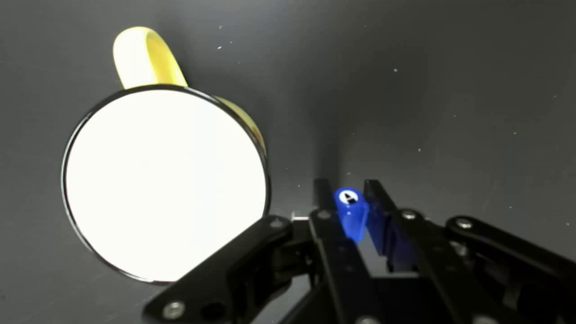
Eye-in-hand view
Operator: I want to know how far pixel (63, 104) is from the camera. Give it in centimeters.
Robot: 22.9
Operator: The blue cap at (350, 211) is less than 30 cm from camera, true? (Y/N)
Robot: Y
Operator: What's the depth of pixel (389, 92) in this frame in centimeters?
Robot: 23.6
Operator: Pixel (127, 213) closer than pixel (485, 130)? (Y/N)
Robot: Y
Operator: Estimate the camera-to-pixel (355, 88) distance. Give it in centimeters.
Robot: 23.4
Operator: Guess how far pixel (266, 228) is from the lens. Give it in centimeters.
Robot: 11.6
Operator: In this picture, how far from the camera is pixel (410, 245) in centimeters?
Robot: 10.3
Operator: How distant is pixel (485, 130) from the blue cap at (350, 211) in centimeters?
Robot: 15.6
